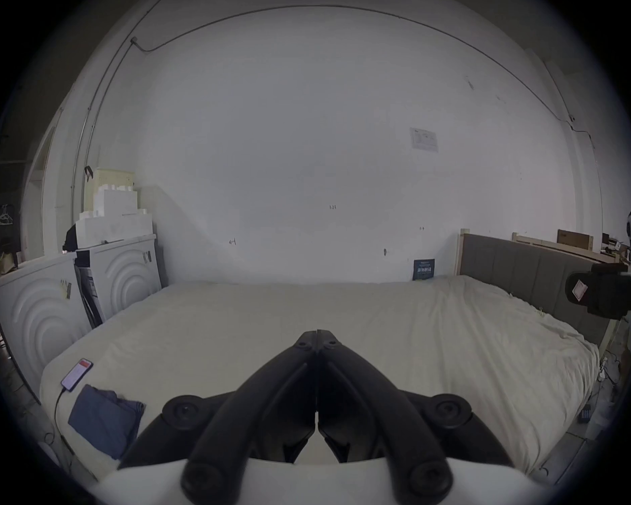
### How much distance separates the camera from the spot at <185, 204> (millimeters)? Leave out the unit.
1117

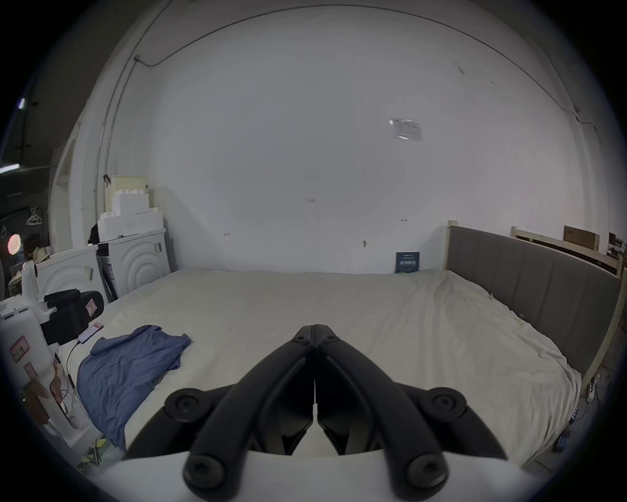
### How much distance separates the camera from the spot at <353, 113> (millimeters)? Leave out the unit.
1002

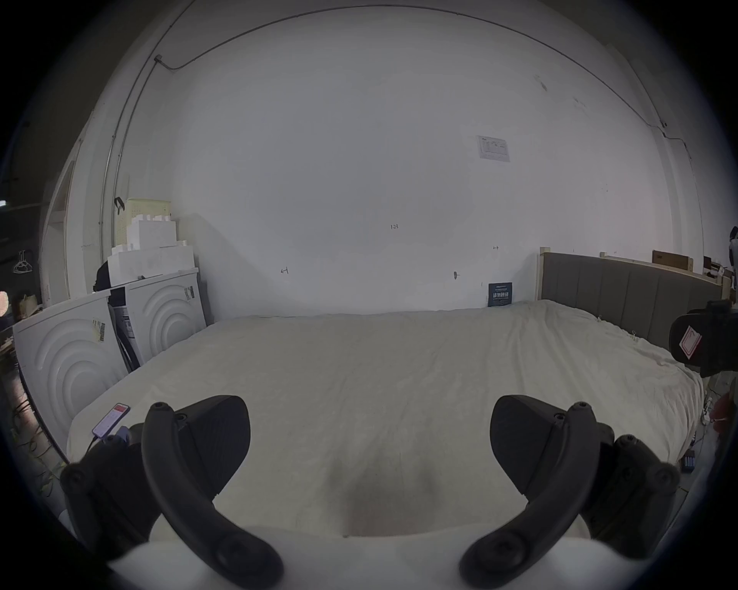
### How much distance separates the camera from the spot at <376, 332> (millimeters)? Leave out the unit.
878

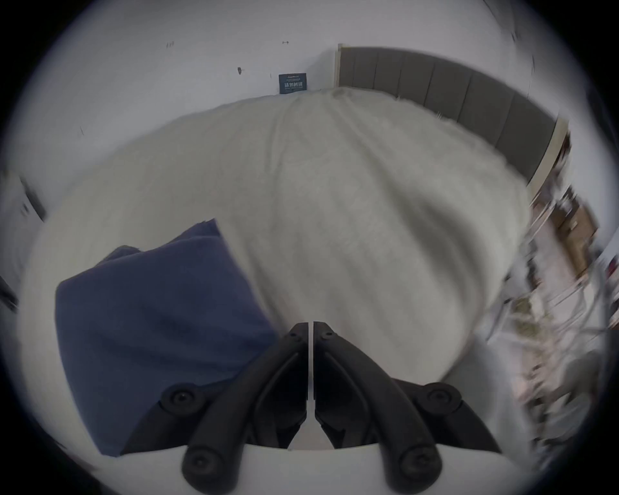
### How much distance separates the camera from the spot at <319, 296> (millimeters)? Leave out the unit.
139

